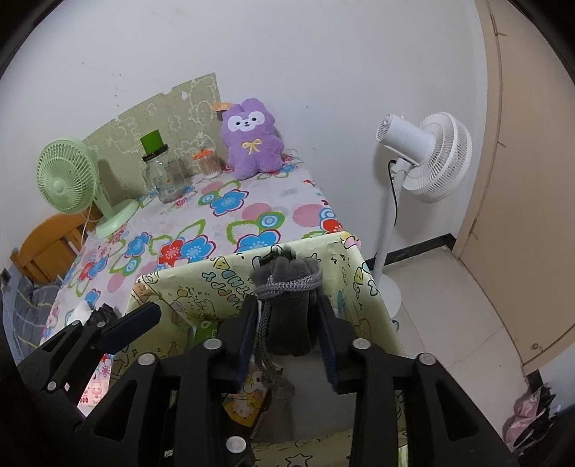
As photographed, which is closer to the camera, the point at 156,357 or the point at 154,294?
the point at 156,357

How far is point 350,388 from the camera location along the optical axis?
0.216ft

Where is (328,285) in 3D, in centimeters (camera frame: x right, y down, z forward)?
(4.0, 3.6, 20.3)

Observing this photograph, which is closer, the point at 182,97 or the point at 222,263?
the point at 222,263

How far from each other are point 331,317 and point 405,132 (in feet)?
1.864

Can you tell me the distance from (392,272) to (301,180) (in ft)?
2.897

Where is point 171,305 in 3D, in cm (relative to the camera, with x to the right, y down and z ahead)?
(-11.5, 6.0, 19.7)

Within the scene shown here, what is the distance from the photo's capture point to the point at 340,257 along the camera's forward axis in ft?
0.579

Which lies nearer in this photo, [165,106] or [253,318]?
[253,318]

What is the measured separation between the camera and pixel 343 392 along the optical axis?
0.066 m

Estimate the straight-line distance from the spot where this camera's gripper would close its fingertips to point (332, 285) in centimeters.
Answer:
8.5

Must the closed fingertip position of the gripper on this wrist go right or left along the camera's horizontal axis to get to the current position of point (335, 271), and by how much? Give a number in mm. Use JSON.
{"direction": "right", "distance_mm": 42}

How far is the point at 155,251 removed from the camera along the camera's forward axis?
1.212 feet

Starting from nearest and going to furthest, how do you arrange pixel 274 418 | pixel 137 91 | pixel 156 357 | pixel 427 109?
pixel 156 357 → pixel 274 418 → pixel 137 91 → pixel 427 109

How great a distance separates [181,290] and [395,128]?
0.575 m

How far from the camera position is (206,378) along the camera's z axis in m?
0.060

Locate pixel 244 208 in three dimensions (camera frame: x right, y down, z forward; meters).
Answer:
(-0.077, -0.071, 0.409)

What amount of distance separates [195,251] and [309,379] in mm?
272

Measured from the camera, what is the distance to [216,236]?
1.191 ft

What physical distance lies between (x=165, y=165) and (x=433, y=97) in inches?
35.50

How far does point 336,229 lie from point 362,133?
0.482 m

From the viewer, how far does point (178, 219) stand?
438mm

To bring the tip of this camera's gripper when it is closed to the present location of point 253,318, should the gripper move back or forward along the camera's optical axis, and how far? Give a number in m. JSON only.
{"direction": "back", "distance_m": 0.024}

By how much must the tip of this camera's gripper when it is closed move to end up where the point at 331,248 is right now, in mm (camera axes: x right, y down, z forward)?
(35, -35, 45)

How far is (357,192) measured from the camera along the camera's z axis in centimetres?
76.9

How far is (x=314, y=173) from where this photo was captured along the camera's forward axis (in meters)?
0.696

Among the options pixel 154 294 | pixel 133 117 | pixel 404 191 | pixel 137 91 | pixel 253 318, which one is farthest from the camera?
pixel 404 191
